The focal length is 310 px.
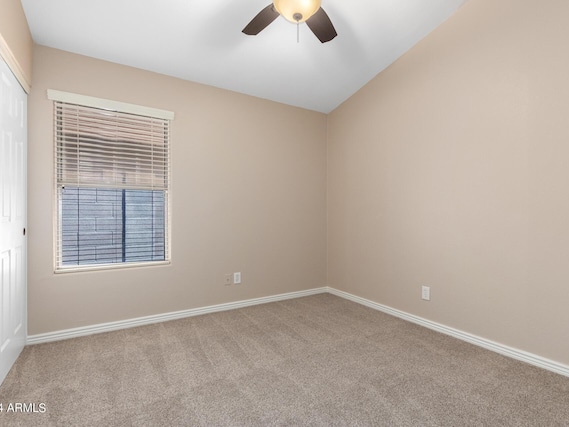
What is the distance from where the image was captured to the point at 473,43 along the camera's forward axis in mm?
2562

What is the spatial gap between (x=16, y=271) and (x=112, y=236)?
79 cm

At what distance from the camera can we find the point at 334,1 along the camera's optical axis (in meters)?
2.45

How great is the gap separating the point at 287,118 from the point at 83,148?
2.22 m

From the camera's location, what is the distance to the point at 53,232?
271 centimetres

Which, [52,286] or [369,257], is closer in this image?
[52,286]

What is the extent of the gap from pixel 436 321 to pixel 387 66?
2689 mm

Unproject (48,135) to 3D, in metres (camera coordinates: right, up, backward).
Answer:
(-1.99, 0.66, -2.68)

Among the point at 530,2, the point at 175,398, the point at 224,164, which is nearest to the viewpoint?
the point at 175,398

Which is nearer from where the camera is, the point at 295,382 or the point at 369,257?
the point at 295,382

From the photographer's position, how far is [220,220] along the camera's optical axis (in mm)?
3450

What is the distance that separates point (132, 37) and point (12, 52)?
2.83 ft

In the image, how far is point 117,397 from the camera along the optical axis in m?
1.87

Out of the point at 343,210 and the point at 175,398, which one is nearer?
the point at 175,398

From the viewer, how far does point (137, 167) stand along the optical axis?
3063mm

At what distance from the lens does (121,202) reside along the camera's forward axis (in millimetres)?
3072

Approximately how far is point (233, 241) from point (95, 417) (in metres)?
2.05

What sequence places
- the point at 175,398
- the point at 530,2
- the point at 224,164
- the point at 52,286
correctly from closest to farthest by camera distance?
the point at 175,398 < the point at 530,2 < the point at 52,286 < the point at 224,164

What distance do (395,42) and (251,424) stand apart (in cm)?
334

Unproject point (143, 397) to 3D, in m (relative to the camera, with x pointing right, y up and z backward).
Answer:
(-0.84, -1.10, -1.86)

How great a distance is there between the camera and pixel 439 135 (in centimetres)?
282

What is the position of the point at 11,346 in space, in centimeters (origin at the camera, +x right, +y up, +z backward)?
(-191, -93, -223)

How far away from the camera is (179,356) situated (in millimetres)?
2388
